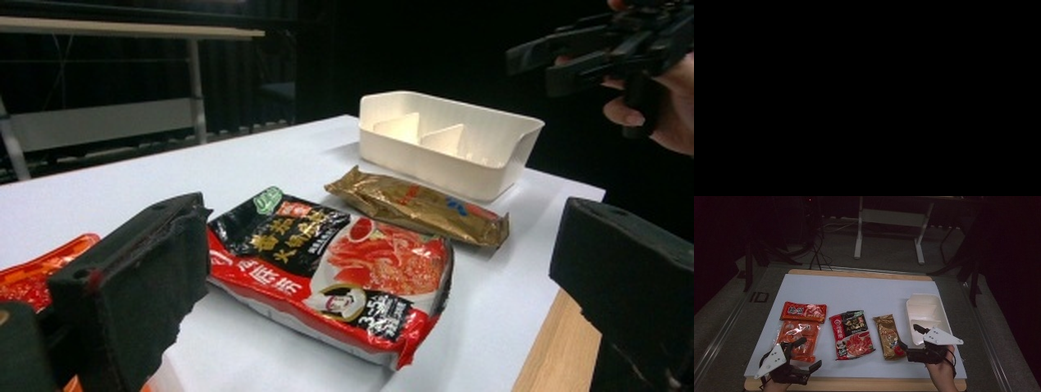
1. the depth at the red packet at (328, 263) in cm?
27.7cm.
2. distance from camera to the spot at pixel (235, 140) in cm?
57.6cm.
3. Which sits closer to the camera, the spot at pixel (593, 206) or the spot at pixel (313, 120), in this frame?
The spot at pixel (593, 206).
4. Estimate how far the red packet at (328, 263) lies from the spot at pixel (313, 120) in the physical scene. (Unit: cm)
149.8cm.
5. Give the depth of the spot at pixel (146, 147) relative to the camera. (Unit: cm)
211.6cm.
